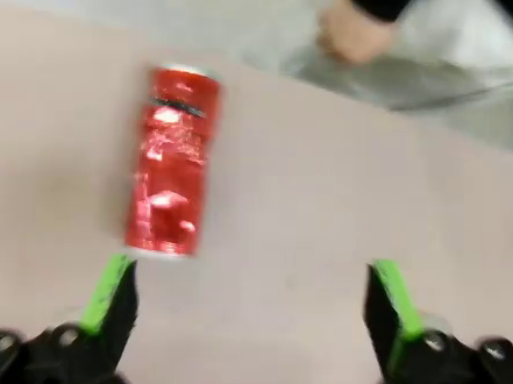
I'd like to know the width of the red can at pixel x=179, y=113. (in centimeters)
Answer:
Roughly 5 centimeters
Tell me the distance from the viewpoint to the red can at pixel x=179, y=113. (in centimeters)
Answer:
Roughly 28 centimeters
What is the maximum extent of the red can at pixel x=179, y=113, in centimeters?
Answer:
Roughly 13 centimeters
